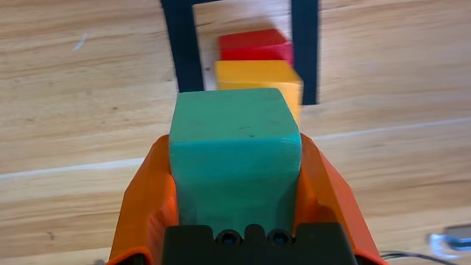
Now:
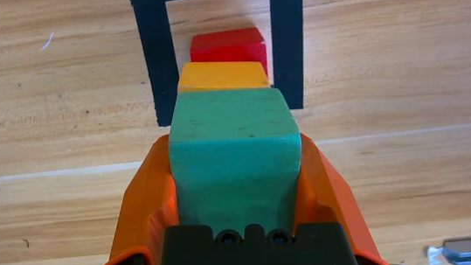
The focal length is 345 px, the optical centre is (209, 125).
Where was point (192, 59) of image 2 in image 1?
[219, 58]
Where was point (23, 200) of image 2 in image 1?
[49, 194]
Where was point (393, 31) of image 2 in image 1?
[402, 32]
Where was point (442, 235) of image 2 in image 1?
[444, 223]
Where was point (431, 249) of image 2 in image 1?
[433, 236]
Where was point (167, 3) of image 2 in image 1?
[194, 6]
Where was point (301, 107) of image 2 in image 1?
[317, 102]
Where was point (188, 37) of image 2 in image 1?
[213, 37]
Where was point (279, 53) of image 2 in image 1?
[296, 53]
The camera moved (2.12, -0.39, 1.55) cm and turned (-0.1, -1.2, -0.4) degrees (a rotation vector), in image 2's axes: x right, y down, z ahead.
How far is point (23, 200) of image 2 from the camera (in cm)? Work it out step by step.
Match in image 1: (49, 194)
Lens distortion: small
Corrected for the turn = (49, 194) rotated by (0.1, 1.2, 0.4) degrees = (57, 192)
Parallax in x = 57 − 23 = 34 px
Pixels from centre = 57 − 209 = -152 px
Depth = (focal length × move right − pixels from centre × move ahead) / parallax = (345 × 2.12 − (-152) × 1.55) / 34 = (731.4 − (-235.6)) / 34 = 967 / 34 = 28.4 cm
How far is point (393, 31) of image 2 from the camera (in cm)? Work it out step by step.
Match in image 1: (402, 32)
Lens distortion: small
Corrected for the turn = (402, 32) rotated by (0.1, 1.2, 0.4) degrees = (412, 32)
Parallax in x = 412 − 393 = 19 px
Pixels from centre = 412 − 209 = 203 px
Depth = (focal length × move right − pixels from centre × move ahead) / parallax = (345 × 2.12 − 203 × 1.55) / 19 = (731.4 − 314.65) / 19 = 416.75 / 19 = 21.9 cm
